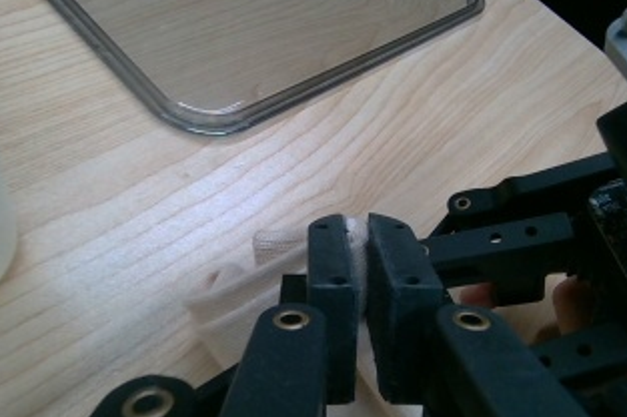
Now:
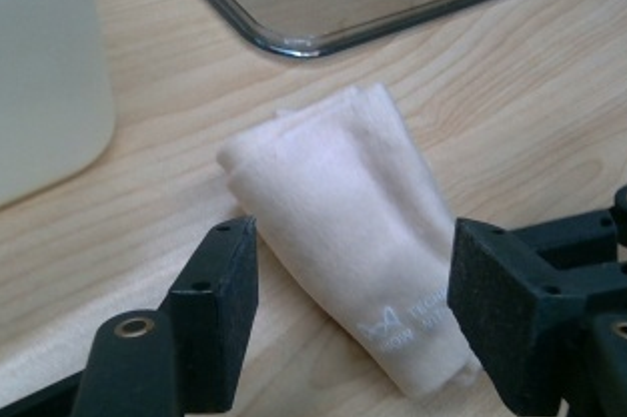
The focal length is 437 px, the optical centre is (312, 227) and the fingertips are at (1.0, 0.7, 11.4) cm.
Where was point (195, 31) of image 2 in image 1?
[99, 106]
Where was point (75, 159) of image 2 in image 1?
out of view
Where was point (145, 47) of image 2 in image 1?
[44, 129]
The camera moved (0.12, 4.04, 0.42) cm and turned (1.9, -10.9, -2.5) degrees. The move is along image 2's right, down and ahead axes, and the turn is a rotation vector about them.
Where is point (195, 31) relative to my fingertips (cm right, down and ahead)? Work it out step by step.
Same point in image 1: (99, 106)
Lens distortion: small
With the camera's turn undone = (99, 106) rotated by (-1.9, 10.9, 2.5) degrees = (200, 122)
Parallax in y = 122 − 31 = 91 px
Pixels from centre = 122 − 227 = -105 px
Depth = (focal length × move down − pixels from centre × move ahead) / parallax = (437 × 4.04 − (-105) × 0.42) / 91 = (1765.48 − (-44.1)) / 91 = 1809.58 / 91 = 19.9 cm
Right of the camera = (x − centre x) × depth / focal length = (195 − 312) × 19.9 / 437 = -5.3 cm
Down from the camera = (y − centre y) × depth / focal length = (31 − 227) × 19.9 / 437 = -8.9 cm
Offset = (right, down, depth) − fingertips = (-5.3, -8.9, 19.9) − (1.0, 0.7, 11.4) = (-6.3, -9.6, 8.5) cm
Is that point where the fingertips would close? no
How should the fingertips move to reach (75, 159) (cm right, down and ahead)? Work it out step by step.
Same point in image 1: out of view, so can't triangulate
Depth ≈ 13.7 cm
Right of the camera = (x − centre x) × depth / focal length = (75 − 312) × 13.7 / 437 = -7.4 cm
Down from the camera = (y − centre y) × depth / focal length = (159 − 227) × 13.7 / 437 = -2.1 cm
Offset = (right, down, depth) − fingertips = (-7.4, -2.1, 13.7) − (1.0, 0.7, 11.4) = (-8.4, -2.8, 2.3) cm
Is that point where the fingertips would close? no
